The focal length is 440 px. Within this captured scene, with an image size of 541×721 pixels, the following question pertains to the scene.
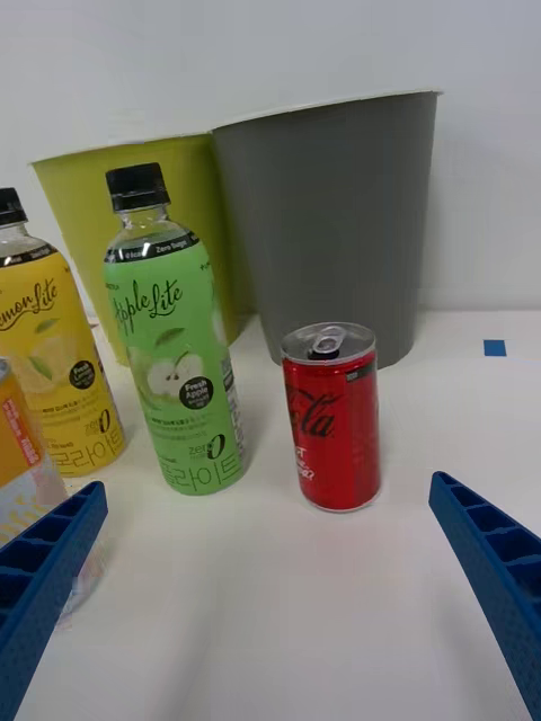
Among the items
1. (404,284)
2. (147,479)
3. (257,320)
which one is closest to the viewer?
(147,479)

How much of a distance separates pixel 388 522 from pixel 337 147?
259 millimetres

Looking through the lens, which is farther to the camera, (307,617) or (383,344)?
(383,344)

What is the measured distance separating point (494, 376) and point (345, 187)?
0.675ft

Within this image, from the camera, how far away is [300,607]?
21.6cm

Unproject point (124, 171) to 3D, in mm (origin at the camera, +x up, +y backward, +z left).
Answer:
(98, -227, 75)

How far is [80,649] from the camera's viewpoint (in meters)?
0.212

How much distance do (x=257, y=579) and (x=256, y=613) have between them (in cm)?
1.9

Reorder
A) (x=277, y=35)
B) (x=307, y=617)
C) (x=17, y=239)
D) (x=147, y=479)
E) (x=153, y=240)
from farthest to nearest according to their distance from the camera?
(x=277, y=35) > (x=147, y=479) > (x=17, y=239) > (x=153, y=240) > (x=307, y=617)

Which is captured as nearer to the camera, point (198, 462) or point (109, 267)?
point (109, 267)

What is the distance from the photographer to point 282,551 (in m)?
0.248

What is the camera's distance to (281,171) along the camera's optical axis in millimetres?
338

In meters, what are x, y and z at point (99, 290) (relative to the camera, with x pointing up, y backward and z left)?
(0.075, -0.460, 0.177)

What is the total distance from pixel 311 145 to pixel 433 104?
10.8 cm

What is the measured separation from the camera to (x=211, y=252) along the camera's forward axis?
464 mm

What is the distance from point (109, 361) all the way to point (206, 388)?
30.5 centimetres

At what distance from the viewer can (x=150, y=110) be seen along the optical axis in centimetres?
53.3

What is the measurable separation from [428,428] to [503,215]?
28.1 cm

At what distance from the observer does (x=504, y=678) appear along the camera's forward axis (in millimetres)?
177

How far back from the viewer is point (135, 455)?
35.0cm

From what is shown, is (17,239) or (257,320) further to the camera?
(257,320)

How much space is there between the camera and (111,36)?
0.509 m

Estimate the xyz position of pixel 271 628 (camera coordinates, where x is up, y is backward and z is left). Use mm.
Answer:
(-127, -209, -1)
